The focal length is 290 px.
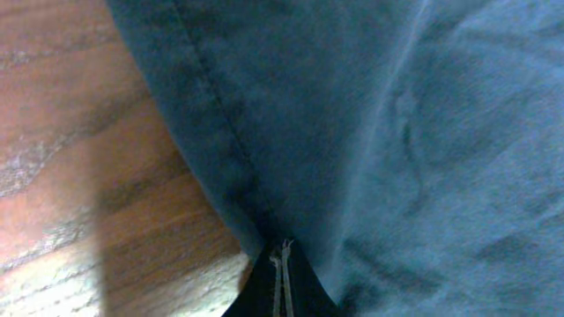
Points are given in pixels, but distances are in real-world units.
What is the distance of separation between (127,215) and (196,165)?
0.028 meters

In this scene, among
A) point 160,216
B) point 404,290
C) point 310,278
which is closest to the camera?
point 310,278

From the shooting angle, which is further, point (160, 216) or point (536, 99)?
point (536, 99)

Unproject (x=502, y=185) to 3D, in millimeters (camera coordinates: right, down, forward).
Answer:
(102, 13, 130)

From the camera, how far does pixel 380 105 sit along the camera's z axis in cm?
11.5

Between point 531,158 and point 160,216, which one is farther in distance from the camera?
point 531,158

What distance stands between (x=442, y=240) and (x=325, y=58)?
92 millimetres

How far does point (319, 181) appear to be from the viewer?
0.109 meters

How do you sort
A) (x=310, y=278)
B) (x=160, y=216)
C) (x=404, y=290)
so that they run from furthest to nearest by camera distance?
(x=404, y=290) > (x=160, y=216) > (x=310, y=278)

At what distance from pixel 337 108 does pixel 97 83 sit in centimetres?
8.3

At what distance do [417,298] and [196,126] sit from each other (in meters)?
0.115

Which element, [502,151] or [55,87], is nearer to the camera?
[55,87]

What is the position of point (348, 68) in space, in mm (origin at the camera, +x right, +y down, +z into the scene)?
(27, -34, 110)

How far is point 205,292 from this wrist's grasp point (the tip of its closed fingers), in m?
0.031

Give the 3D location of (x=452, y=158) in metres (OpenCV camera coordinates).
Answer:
(0.075, 0.000, 0.123)

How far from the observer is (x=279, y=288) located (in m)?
0.067

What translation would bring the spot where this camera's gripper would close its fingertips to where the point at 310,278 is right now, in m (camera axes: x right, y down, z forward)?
(0.008, -0.004, -0.023)

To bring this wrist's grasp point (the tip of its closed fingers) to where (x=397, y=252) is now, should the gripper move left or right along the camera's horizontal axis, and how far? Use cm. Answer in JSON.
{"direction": "right", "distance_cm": 4.9}

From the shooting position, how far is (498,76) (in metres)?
0.128

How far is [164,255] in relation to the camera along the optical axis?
0.323ft

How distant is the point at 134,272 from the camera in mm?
96

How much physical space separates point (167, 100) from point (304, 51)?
5.2 centimetres

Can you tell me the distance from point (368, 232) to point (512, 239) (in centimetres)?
7.3

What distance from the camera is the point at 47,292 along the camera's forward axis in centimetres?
8.7

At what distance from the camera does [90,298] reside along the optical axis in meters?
0.091

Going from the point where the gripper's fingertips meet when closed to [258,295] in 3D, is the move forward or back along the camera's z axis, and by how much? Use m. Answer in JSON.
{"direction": "back", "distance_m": 0.032}

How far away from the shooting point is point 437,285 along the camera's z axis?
4.85 inches
